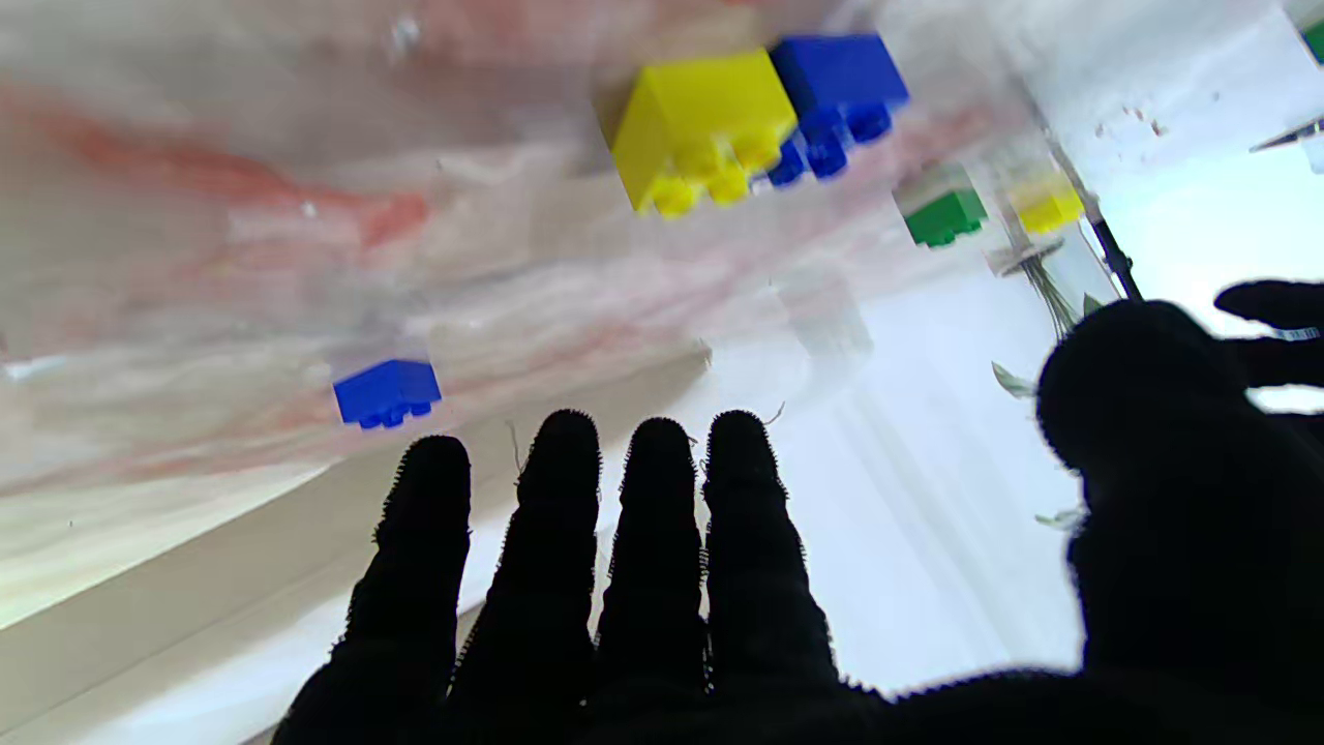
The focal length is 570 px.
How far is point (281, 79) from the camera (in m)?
0.090
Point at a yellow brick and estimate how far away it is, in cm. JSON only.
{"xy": [710, 112], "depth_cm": 12.1}
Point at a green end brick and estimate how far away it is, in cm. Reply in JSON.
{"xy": [954, 215], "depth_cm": 32.6}
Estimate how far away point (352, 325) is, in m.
0.197
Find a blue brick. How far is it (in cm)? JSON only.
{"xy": [388, 391], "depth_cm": 24.7}
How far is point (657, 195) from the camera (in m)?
0.138
